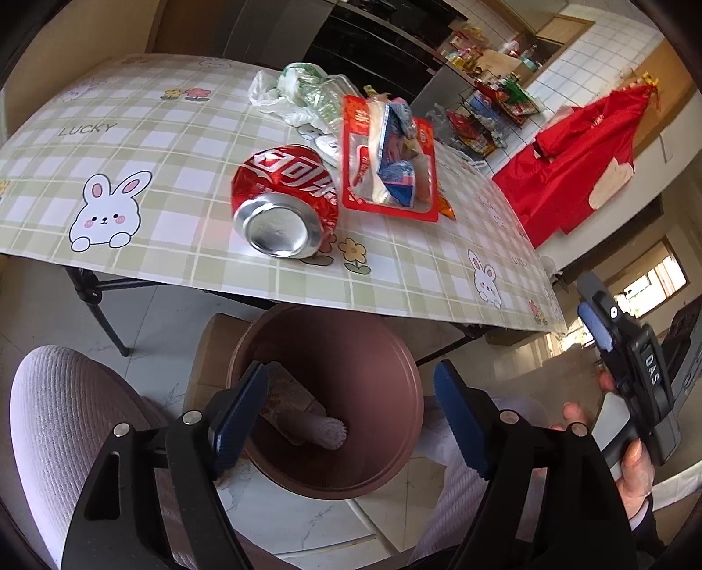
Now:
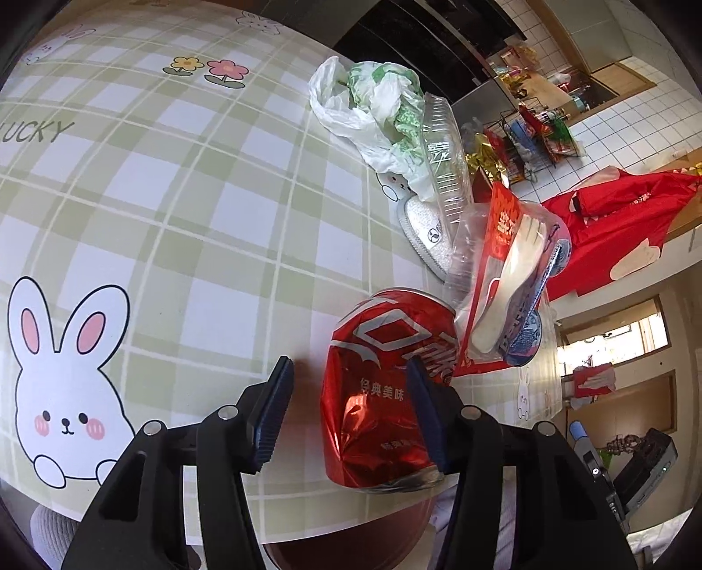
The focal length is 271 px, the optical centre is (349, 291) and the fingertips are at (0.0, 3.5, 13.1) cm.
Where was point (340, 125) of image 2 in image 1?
[266, 105]
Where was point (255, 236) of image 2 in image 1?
[214, 153]
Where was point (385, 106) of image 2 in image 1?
[290, 88]
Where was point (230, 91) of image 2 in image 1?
[201, 102]
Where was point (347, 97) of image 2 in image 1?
[274, 93]
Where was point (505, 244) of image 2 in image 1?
[367, 127]
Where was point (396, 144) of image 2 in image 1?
[303, 107]
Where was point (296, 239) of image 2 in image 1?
[237, 154]
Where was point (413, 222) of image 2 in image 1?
[319, 144]
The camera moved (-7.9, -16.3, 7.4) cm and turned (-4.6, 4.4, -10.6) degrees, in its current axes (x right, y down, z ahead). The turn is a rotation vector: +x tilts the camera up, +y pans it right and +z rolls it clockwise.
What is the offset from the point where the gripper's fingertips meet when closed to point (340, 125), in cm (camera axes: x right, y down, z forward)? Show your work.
In image 1: (266, 105)
Lens distortion: too large to triangulate
Depth by eye ≈ 20.4 cm
Right of the camera ≈ -0.7 cm
Down from the camera ≈ -14.5 cm
From the fingertips = (right, down, depth) - fingertips = (-0.7, -14.5, 20.4) - (0.0, 3.5, 13.1) = (-0.7, -18.0, 7.3) cm
Between the fingers? no
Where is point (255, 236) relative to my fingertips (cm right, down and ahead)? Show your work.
In image 1: (214, 153)
Lens distortion: too large to triangulate
Depth by eye ≈ 14.1 cm
Right of the camera ≈ -5.2 cm
Down from the camera ≈ -3.0 cm
From the fingertips = (right, down, depth) - fingertips = (-5.2, -3.0, 14.1) - (0.0, 3.5, 13.1) = (-5.2, -6.5, 1.0) cm
Between the fingers? no
